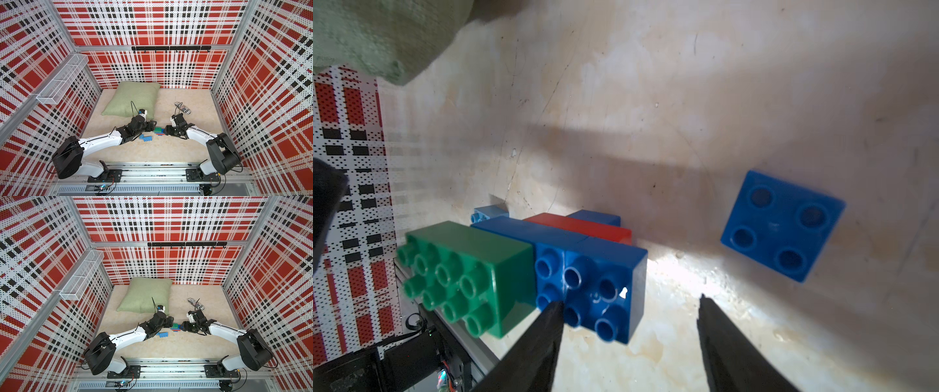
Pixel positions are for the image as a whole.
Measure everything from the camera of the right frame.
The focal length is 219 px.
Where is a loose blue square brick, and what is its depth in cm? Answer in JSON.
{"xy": [782, 225], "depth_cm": 8.4}
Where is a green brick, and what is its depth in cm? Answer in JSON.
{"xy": [465, 274], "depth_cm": 8.3}
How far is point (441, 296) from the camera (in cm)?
9.4
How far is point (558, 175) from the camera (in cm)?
18.0
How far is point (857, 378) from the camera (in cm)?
9.3
